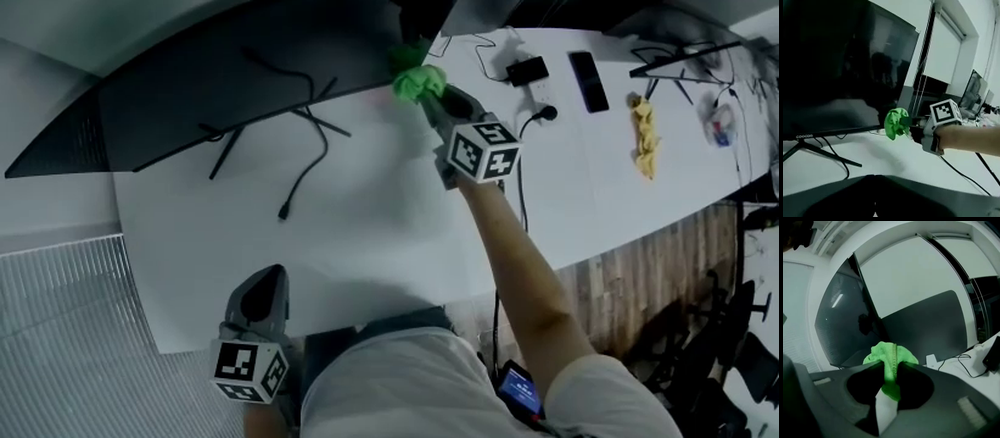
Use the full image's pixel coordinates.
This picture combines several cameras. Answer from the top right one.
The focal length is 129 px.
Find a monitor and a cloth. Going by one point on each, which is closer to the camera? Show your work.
Monitor: at (788, 58), depth: about 22.0 cm
Cloth: at (898, 122), depth: about 45.2 cm
Compare the depths: 22.0 < 45.2
Closer: monitor
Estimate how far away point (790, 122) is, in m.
0.279
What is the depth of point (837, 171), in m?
0.363
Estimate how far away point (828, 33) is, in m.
0.241
